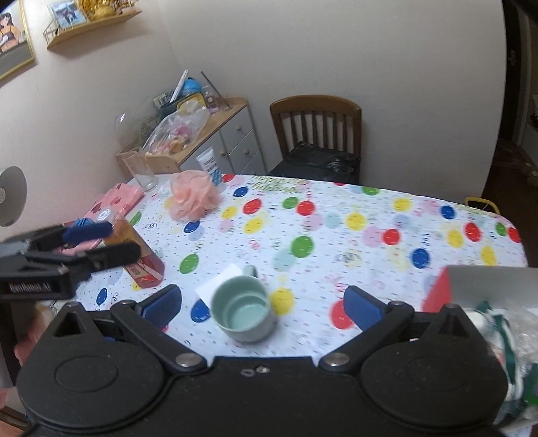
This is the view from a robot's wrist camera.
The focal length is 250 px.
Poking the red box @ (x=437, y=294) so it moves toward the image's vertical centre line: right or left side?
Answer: right
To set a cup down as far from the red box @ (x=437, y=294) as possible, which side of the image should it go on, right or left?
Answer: left
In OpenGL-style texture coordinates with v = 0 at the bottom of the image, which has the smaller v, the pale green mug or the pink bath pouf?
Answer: the pale green mug
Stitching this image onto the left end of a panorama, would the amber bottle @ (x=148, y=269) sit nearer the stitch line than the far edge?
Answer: no
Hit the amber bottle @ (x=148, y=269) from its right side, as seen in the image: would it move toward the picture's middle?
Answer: no
